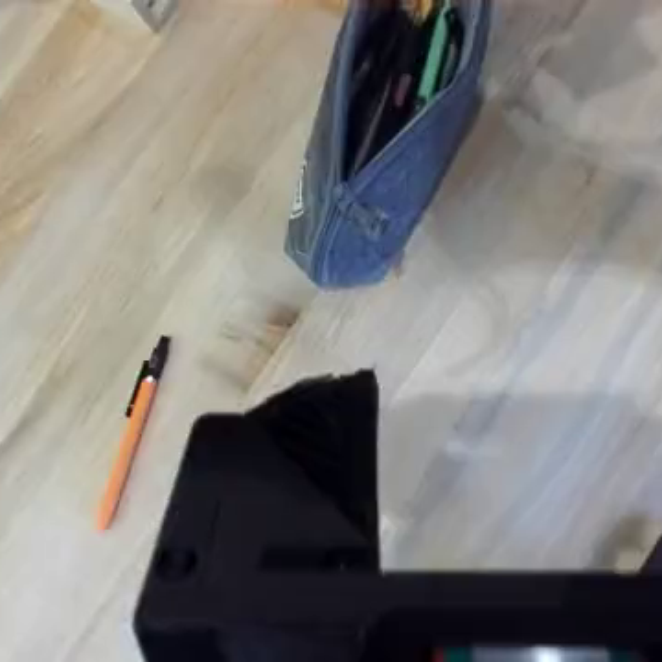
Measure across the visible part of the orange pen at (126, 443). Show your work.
Physical span ≈ 14.1 cm
Endpoints: (99, 526), (162, 337)
Span in pixels = √((162 − 99)² + (526 − 337)²) = 199 px
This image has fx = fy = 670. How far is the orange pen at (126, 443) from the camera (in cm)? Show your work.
Depth = focal length × physical span / span in pixels = 670 × 14.1 / 199 = 47.5 cm
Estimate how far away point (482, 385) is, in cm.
46.5
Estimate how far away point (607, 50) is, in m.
0.49
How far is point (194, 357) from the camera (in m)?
0.49
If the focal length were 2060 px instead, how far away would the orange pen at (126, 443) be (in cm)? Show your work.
Depth = focal length × physical span / span in pixels = 2060 × 14.1 / 199 = 146.0 cm
